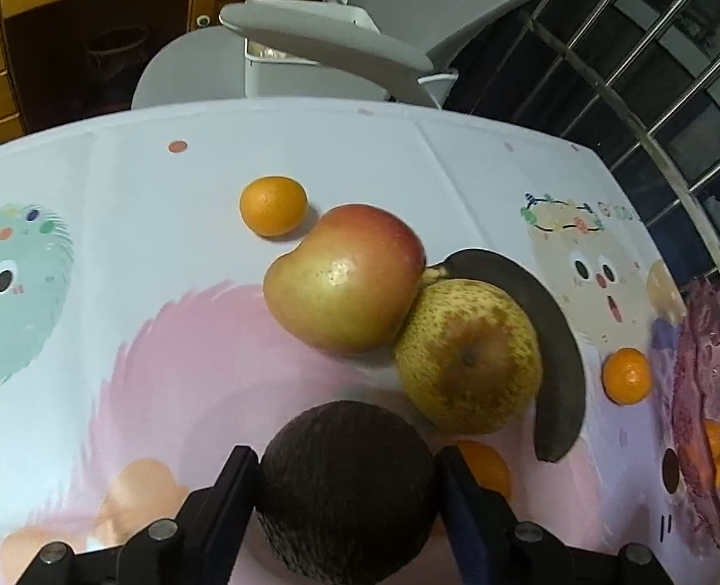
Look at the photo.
[request] I want to know how far the spot near (346, 279) is from the camera. Answer in centimetres.
[reply] roughly 14.2 centimeters
[request] Which of the cartoon-print cloth near (87, 320) and the spot at (16, 462) is at the front, depth-wise?
[reply] the spot at (16, 462)
[request] Order the yellow pear near (470, 359) and the grey chair near (343, 46) by distance to the camera: which is closest?
[reply] the yellow pear
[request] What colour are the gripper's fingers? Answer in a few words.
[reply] Black
[request] Tell me the distance from the viewpoint to the small tangerine near (273, 205). Answer in centimetres.
[reply] roughly 18.9 centimeters
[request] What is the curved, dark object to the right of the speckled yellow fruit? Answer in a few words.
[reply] A blackened banana
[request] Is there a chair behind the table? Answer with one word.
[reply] Yes
